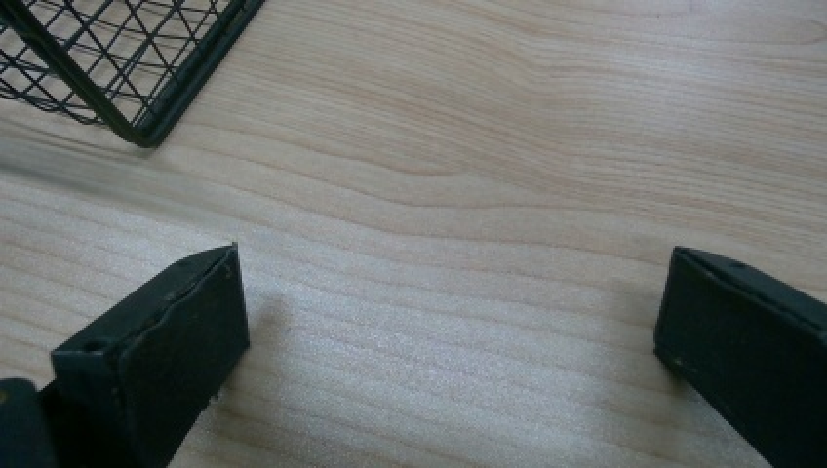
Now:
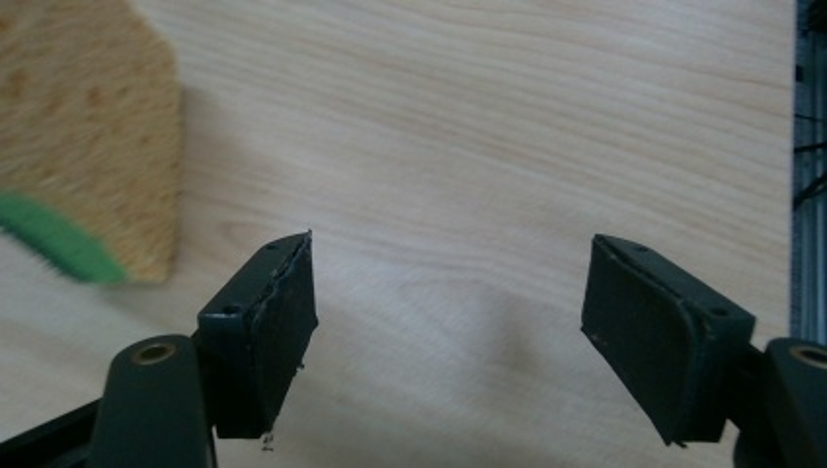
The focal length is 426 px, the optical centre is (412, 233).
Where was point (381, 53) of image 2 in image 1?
[287, 304]
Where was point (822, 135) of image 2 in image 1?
out of view
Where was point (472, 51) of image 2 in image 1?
[437, 287]
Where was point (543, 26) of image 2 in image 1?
[548, 228]
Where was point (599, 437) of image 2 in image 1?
out of view
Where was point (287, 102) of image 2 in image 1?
hidden
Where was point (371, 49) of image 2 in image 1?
[272, 297]
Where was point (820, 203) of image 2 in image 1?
out of view
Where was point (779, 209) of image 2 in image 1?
out of view
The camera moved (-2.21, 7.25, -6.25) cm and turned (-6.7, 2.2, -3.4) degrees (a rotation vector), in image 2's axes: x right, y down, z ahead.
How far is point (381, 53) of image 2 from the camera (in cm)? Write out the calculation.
In image 1: (287, 304)
Lens distortion: small
Without the rotation = (287, 304) rotated by (6.7, -2.2, 3.4) degrees = (268, 246)
Shift in y = 246 − 53 = 193 px
Pixels from centre = 246 − 233 = 13 px
Depth = (focal length × move down − pixels from centre × move ahead) ÷ shift = (426 × 7.25 − 13 × (-6.25)) ÷ 193 = (3088.5 − (-81.25)) ÷ 193 = 3169.75 ÷ 193 = 16.4 cm
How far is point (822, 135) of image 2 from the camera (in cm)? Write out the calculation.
In image 1: out of view, so can't triangulate
Depth ≈ 87.4 cm
